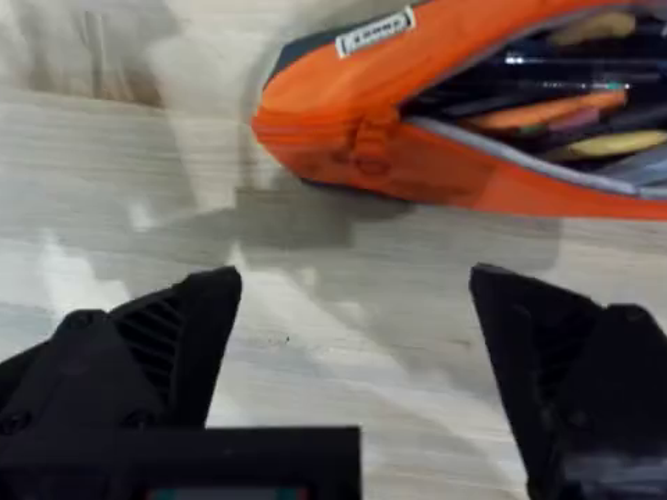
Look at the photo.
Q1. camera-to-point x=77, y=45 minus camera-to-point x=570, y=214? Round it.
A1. Roughly 0.07 metres

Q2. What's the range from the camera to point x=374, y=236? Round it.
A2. Roughly 0.30 metres

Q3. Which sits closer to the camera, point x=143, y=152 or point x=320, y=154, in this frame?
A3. Point x=320, y=154

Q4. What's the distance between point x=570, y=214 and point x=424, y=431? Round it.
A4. Roughly 0.20 metres

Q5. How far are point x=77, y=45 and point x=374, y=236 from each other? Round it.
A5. Roughly 0.20 metres

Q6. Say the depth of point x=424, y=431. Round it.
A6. Roughly 0.35 metres

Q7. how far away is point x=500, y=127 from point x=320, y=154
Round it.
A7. Roughly 0.09 metres

